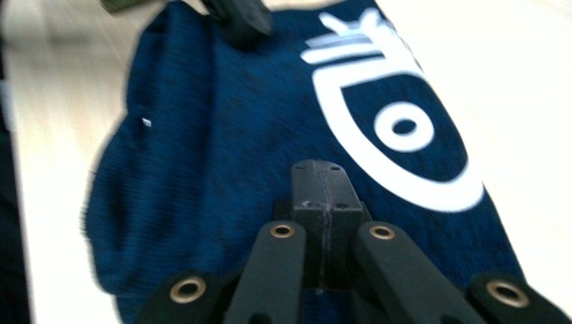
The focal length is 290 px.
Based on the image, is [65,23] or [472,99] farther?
[65,23]

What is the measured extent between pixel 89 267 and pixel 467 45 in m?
0.279

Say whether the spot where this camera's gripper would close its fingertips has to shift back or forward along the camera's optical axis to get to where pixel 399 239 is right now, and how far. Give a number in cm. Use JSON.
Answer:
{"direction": "back", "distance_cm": 4.6}

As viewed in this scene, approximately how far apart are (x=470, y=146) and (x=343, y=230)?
0.132 m

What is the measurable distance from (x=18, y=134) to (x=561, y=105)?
0.353 m

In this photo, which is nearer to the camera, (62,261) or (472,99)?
(62,261)

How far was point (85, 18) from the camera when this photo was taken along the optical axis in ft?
0.912

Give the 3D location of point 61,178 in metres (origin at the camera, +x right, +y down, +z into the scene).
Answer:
(-0.136, 0.010, 0.176)

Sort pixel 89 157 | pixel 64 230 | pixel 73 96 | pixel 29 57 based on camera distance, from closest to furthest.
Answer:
pixel 64 230, pixel 89 157, pixel 73 96, pixel 29 57

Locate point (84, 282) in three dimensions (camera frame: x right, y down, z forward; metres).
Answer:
(-0.097, 0.059, 0.140)

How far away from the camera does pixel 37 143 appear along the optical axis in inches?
7.59

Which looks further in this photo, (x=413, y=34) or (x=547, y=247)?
(x=413, y=34)

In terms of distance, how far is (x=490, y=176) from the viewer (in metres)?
0.157

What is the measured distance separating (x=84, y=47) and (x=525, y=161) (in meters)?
0.334

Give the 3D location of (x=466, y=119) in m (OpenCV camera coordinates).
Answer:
(0.110, -0.026, 0.178)

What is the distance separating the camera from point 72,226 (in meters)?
0.158

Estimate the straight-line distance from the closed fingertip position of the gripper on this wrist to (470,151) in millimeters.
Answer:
111

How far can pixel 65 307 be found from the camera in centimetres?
13.5

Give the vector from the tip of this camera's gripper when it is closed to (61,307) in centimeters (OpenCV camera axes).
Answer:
(-11.3, 6.1, 2.3)

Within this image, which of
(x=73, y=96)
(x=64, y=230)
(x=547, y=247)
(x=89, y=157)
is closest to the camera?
(x=547, y=247)

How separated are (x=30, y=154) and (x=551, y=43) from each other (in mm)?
365

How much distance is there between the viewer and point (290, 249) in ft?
0.204

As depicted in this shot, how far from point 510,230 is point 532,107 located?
89 mm

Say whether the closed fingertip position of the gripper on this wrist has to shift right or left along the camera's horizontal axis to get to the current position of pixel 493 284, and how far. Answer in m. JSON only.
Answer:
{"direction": "right", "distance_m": 0.030}

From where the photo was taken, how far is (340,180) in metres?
0.090

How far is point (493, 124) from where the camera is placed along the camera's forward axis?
17.5 centimetres

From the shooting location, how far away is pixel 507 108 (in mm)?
181
